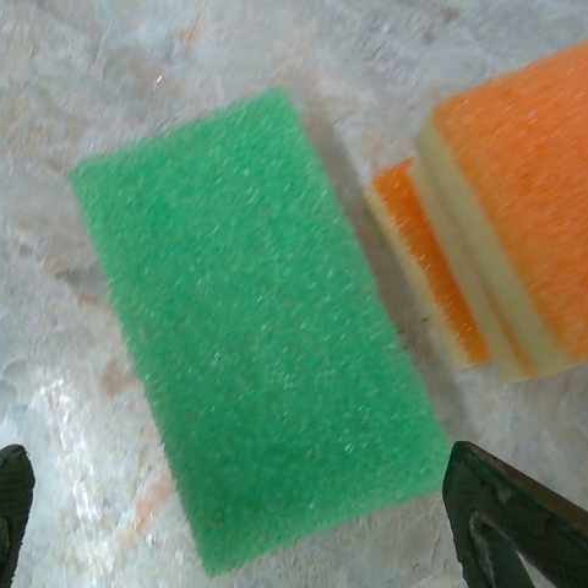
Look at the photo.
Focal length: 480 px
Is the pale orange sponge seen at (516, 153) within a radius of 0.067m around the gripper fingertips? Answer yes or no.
No
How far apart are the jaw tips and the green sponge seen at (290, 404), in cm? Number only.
3
